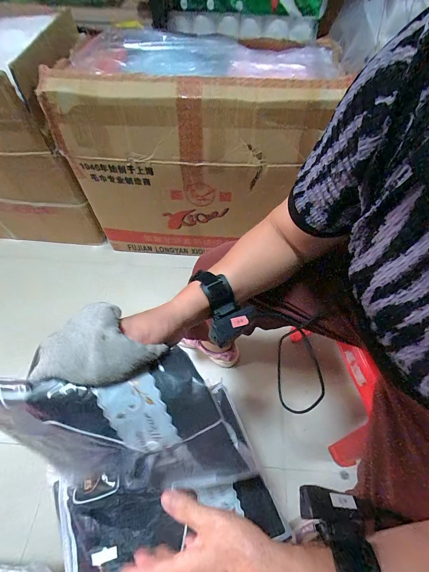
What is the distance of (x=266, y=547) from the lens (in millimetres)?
241

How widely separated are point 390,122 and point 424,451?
0.402m

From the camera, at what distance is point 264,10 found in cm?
77.2

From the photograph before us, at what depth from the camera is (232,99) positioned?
598 mm

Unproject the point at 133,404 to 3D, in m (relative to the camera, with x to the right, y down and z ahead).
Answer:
(-0.085, 0.125, 0.287)

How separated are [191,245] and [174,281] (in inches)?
6.19

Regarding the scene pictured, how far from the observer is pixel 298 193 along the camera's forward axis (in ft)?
1.034

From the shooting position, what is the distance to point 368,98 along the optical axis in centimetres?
20.6

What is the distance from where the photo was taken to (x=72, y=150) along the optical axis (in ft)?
2.367

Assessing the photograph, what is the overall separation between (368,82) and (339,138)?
4.3 cm

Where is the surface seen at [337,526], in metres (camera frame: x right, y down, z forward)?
(0.117, 0.230, 0.260)

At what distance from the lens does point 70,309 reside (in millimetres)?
968

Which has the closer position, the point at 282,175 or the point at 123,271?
the point at 282,175

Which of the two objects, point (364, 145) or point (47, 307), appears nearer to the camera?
point (364, 145)

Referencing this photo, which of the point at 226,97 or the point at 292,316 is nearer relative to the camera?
the point at 292,316

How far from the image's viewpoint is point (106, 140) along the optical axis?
664 millimetres

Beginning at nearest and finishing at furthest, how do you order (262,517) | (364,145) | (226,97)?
(364,145), (262,517), (226,97)

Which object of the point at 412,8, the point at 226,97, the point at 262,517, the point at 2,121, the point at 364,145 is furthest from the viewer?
the point at 412,8

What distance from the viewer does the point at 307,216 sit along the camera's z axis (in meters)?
0.314

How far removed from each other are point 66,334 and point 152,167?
1.841 feet

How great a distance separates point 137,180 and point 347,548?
32.50 inches

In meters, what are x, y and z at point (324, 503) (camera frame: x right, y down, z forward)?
(0.113, 0.222, 0.278)

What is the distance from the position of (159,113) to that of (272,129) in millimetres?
273
